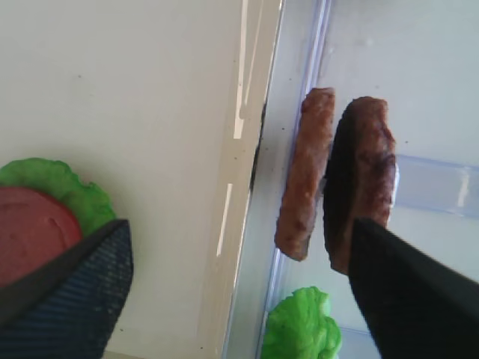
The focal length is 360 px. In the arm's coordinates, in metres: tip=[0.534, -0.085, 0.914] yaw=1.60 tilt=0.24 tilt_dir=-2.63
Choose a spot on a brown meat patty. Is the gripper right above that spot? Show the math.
Brown meat patty: pixel (295, 224)
Where the gripper would land: (261, 173)
Error right in the image: about 0.020 m
Error up in the image: about -0.006 m
Image right, in the arm's axes = (cos(yaw), sin(yaw)) = (cos(1.60), sin(1.60)) = (-0.029, 1.000)
Image up, in the arm's axes = (-sin(yaw), cos(yaw)) = (-1.000, -0.029)
Move = error right * image right + error up * image up = 0.020 * (-0.029, 1.000) + (-0.006) * (-1.000, -0.029) = (0.005, 0.020) m
Target = tip + move = (0.534, -0.085) + (0.005, 0.020) = (0.539, -0.065) m
Distance to move = sqrt(0.005^2 + 0.020^2) = 0.021 m
Lined up (within 0.02 m)? 0.021 >= 0.02, so no
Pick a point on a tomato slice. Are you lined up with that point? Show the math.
Tomato slice: pixel (39, 228)
Where the gripper would land: (261, 173)
Error right in the image: about -0.139 m
Error up in the image: about -0.033 m
Image right, in the arm's axes = (cos(yaw), sin(yaw)) = (cos(1.60), sin(1.60)) = (-0.029, 1.000)
Image up, in the arm's axes = (-sin(yaw), cos(yaw)) = (-1.000, -0.029)
Move = error right * image right + error up * image up = -0.139 * (-0.029, 1.000) + (-0.033) * (-1.000, -0.029) = (0.037, -0.138) m
Target = tip + move = (0.534, -0.085) + (0.037, -0.138) = (0.571, -0.223) m
Distance to move = sqrt(0.037^2 + (-0.138)^2) = 0.143 m
Lined up (within 0.02 m)? 0.143 >= 0.02, so no
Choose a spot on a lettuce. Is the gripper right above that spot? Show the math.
Lettuce: pixel (301, 332)
Where the gripper would land: (261, 173)
Error right in the image: about 0.029 m
Error up in the image: about -0.099 m
Image right, in the arm's axes = (cos(yaw), sin(yaw)) = (cos(1.60), sin(1.60)) = (-0.029, 1.000)
Image up, in the arm's axes = (-sin(yaw), cos(yaw)) = (-1.000, -0.029)
Move = error right * image right + error up * image up = 0.029 * (-0.029, 1.000) + (-0.099) * (-1.000, -0.029) = (0.098, 0.032) m
Target = tip + move = (0.534, -0.085) + (0.098, 0.032) = (0.632, -0.053) m
Distance to move = sqrt(0.098^2 + 0.032^2) = 0.103 m
Lined up (within 0.02 m)? 0.103 >= 0.02, so no
